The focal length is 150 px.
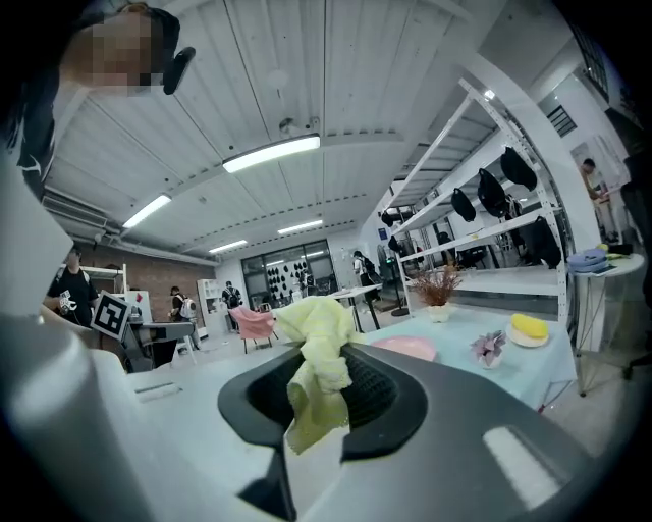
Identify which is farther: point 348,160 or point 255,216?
point 255,216

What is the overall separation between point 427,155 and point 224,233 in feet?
14.563

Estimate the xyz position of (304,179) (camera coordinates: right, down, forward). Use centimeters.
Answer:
(-37.5, -157.3, 268.6)

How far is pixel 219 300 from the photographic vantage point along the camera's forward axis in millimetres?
4554

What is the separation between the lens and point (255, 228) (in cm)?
380.6

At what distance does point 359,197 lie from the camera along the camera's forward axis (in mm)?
3731

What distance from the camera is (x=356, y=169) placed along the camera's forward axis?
268.5cm

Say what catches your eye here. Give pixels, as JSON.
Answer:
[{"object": "cloth", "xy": [315, 376]}]

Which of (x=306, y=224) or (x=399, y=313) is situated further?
(x=306, y=224)

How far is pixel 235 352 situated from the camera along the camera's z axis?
246.1 cm

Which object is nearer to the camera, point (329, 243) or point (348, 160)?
point (348, 160)

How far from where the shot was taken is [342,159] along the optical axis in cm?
235.0

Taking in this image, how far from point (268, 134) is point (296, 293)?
404.2 cm

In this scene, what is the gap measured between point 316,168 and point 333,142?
2.275ft

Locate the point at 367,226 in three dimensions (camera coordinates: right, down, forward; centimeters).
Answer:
(148.7, -123.1, 505.9)

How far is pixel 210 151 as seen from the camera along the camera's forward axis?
147.1cm

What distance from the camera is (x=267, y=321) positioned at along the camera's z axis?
253.1cm

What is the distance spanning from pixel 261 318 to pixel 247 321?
0.839 feet
